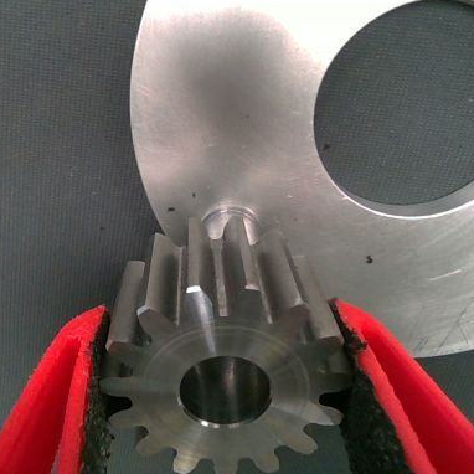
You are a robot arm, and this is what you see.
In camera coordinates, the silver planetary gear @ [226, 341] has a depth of 78 mm.
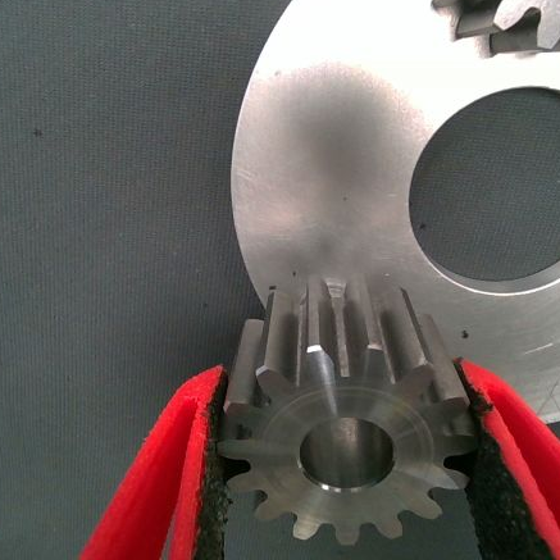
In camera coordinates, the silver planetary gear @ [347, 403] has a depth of 77 mm.
